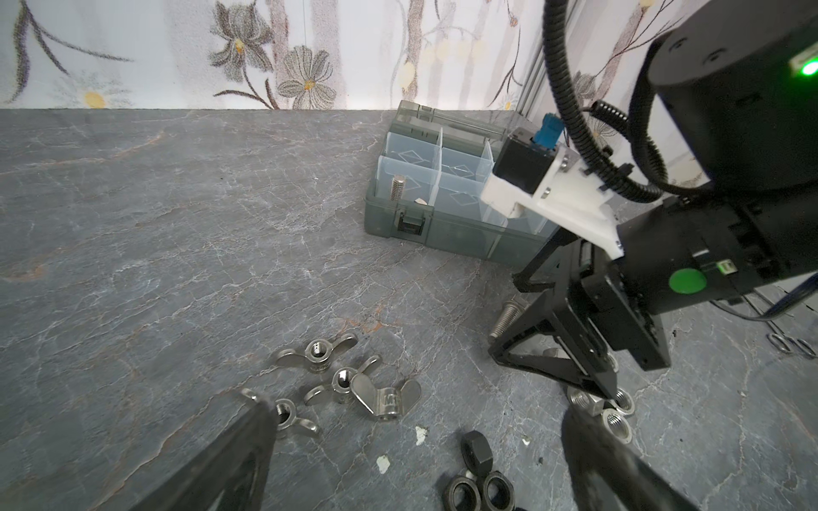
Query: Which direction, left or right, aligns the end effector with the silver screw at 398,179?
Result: left
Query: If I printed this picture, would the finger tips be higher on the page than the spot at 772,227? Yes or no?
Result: no
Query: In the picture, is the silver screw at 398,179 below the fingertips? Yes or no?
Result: no
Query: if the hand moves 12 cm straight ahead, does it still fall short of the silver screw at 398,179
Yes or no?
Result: yes
